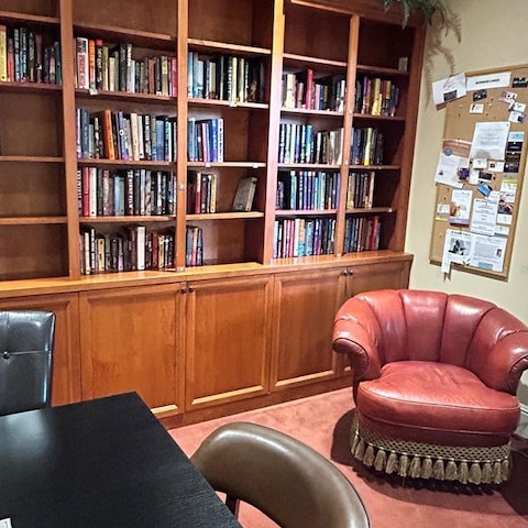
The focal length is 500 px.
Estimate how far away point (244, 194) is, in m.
2.979
